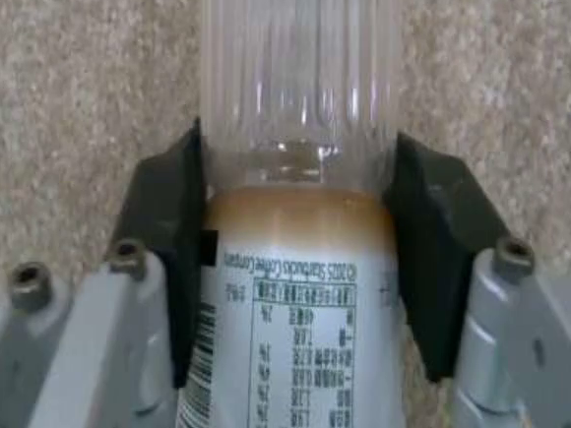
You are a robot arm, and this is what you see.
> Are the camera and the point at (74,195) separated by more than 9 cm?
Yes.
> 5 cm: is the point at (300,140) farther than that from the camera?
Yes.
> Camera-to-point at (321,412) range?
The point at (321,412) is at a depth of 9.9 cm.
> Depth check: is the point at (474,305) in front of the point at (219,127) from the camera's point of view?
Yes.
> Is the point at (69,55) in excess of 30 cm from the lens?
No.
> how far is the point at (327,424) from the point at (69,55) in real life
A straight line from the point at (69,55) to the point at (327,424) would be 11.2 cm long.
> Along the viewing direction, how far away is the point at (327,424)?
From the lens, the point at (327,424) is about 9.9 cm away.
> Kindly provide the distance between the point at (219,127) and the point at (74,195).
The segment joining the point at (219,127) and the point at (74,195) has a length of 5.5 cm.
